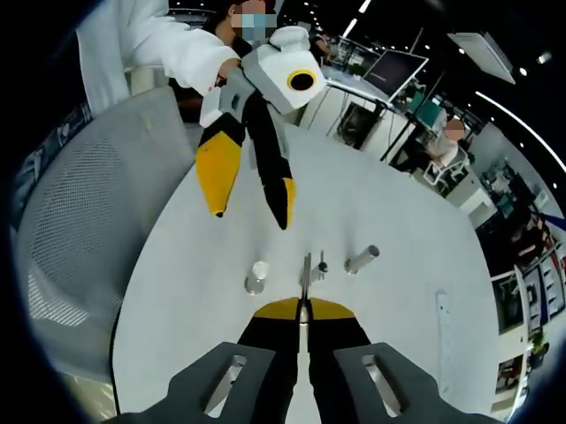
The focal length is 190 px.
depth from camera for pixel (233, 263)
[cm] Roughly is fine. Approximately 24cm.
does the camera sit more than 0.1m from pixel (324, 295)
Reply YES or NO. YES.
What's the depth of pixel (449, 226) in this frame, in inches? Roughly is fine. Approximately 20in.
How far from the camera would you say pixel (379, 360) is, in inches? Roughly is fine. Approximately 2in.
